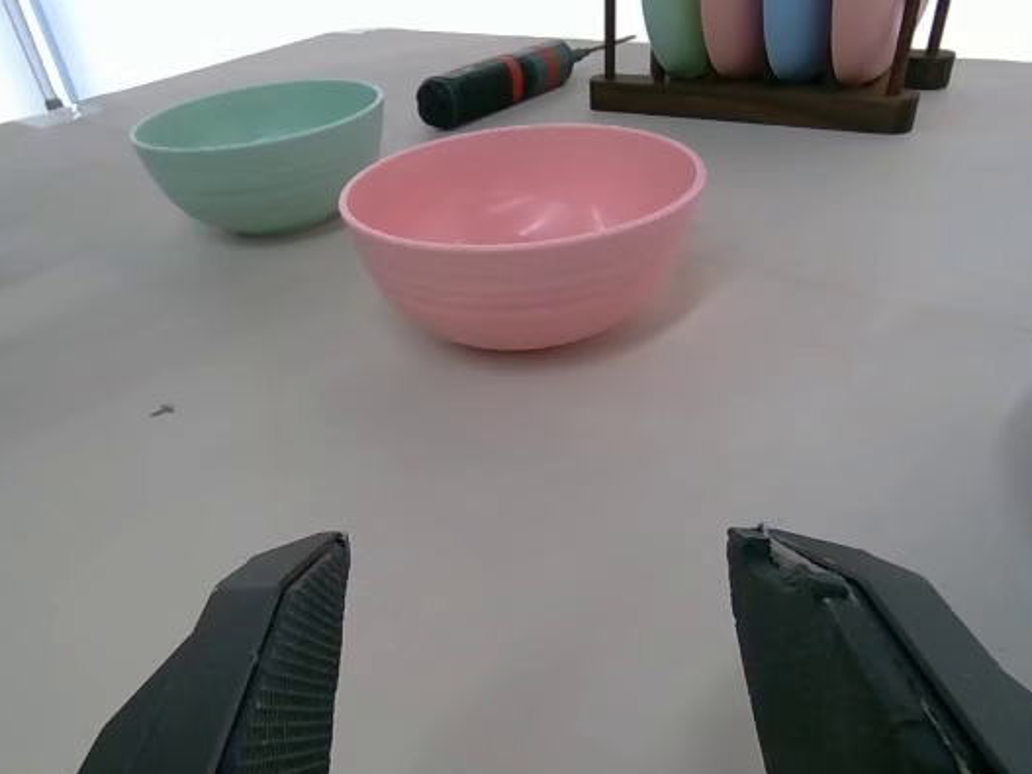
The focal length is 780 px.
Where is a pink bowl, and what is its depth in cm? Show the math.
Position in the image: (562, 273)
Opposite edges: (359, 249), (687, 227)
Size in the image = sqrt((687 - 359)^2 + (249 - 227)^2) = 329 px
Real size: about 10.9 cm
Distance = focal length * real size / size in the image = 780 * 10.9 / 329 = 25.8 cm
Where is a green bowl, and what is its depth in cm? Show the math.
Position in the image: (257, 161)
Opposite edges: (151, 175), (378, 145)
Size in the image = sqrt((378 - 151)^2 + (175 - 145)^2) = 229 px
Real size: about 11.2 cm
Distance = focal length * real size / size in the image = 780 * 11.2 / 229 = 38.1 cm
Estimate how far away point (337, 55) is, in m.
0.77
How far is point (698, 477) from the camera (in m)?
0.22
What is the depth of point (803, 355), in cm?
27.0
